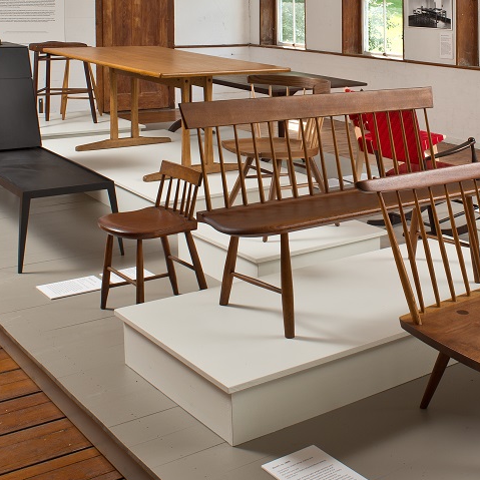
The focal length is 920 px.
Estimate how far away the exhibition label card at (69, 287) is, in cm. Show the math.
Edges: (40, 291), (101, 279)
Physical size ≈ 31.9 cm
Size in pixels = sqrt((101 - 40)^2 + (291 - 279)^2) = 62 px
Depth = focal length * physical size / size in pixels = 920 * 31.9 / 62 = 473.4 cm
